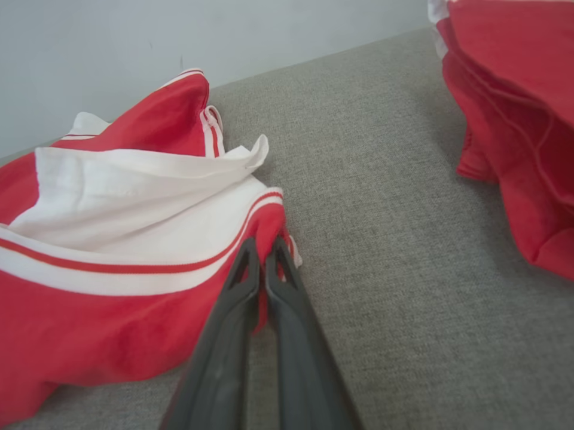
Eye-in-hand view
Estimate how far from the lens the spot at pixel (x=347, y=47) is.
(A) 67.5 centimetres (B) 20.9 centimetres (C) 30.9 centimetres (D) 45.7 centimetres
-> D
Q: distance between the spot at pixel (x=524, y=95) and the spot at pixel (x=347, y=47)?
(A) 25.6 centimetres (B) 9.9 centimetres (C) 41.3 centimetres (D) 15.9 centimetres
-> C
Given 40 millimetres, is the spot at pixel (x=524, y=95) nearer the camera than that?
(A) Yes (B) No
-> B
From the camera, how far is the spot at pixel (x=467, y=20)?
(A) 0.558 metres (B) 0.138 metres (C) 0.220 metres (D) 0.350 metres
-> B
